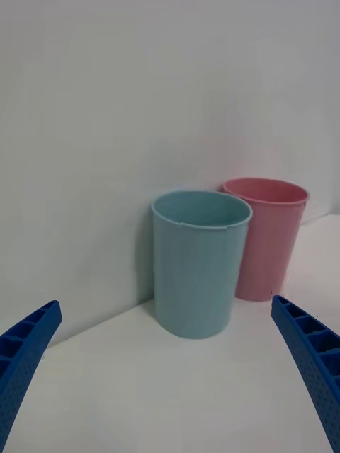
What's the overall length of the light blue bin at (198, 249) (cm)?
26.6 centimetres
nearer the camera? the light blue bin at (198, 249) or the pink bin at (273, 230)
the light blue bin
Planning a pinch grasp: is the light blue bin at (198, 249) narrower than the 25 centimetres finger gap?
yes
